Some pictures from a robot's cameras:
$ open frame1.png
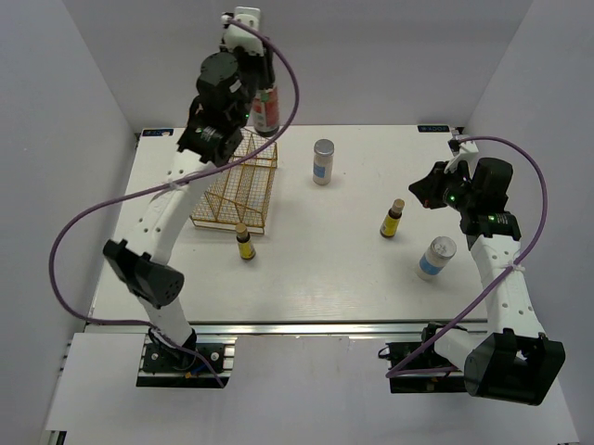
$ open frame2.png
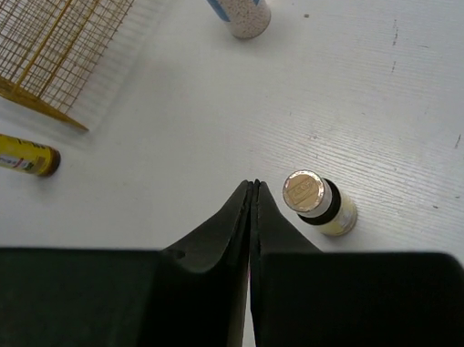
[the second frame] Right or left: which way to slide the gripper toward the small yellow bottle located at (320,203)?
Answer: right
